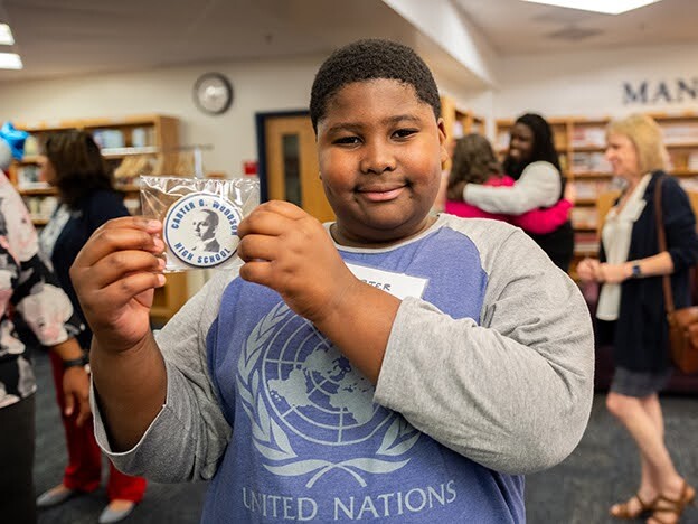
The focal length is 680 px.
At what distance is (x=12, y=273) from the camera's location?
1654 mm

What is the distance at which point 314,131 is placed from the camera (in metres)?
0.86

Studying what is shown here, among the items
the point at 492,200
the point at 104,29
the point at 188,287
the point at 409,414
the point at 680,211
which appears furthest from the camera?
the point at 188,287

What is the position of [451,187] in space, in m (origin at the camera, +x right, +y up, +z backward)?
(0.50, 0.36, -3.30)

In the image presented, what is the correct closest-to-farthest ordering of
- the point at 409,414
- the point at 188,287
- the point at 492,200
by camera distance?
the point at 409,414, the point at 492,200, the point at 188,287

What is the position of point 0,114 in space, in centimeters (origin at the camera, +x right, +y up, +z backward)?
(-447, 189, -869)

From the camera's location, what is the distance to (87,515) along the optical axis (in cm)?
296

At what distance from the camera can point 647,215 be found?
260cm

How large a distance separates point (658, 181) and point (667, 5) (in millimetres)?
4729

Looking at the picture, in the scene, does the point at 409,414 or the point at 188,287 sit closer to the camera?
the point at 409,414

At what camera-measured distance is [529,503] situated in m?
2.88

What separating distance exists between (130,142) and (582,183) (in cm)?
576

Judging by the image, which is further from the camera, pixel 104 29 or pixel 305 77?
pixel 305 77

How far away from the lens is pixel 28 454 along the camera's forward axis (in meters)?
1.67

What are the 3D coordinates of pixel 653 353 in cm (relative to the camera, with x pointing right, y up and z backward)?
(116, -35, -255)

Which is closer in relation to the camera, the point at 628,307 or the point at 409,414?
the point at 409,414

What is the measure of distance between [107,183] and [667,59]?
25.3 feet

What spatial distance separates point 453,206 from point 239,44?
15.0 feet

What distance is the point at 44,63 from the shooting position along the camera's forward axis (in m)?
7.50

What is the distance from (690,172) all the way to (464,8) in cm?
387

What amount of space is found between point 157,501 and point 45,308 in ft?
5.15

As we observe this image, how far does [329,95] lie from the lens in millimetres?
797

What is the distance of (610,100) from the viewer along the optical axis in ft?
28.3
